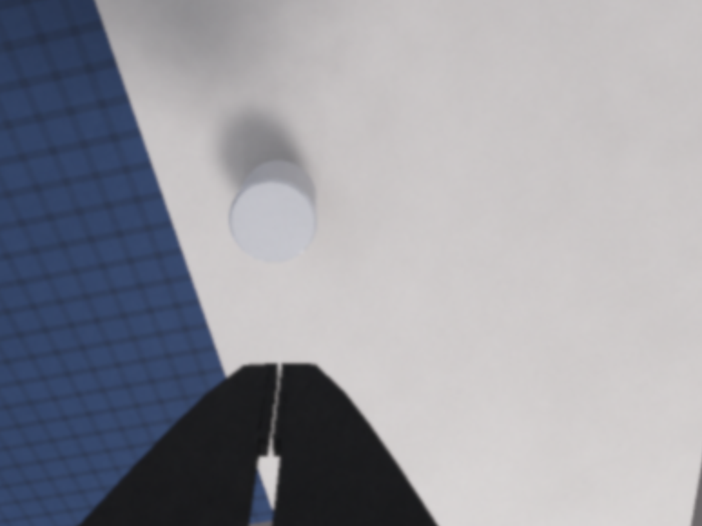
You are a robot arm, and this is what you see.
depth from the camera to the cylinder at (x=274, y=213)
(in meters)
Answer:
0.147
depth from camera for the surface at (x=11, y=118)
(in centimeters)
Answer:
15.7
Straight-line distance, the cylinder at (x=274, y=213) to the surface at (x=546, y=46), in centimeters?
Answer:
11.8
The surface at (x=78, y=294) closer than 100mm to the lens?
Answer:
No
